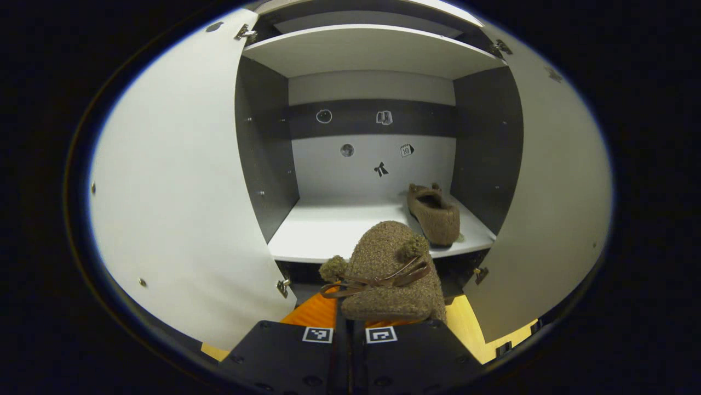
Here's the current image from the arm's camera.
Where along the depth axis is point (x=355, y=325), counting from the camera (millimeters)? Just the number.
76
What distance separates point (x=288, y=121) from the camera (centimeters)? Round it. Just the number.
43
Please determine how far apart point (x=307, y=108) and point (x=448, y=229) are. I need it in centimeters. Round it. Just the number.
48
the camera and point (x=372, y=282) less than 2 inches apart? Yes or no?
no
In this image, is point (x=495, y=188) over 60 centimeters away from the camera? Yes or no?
no
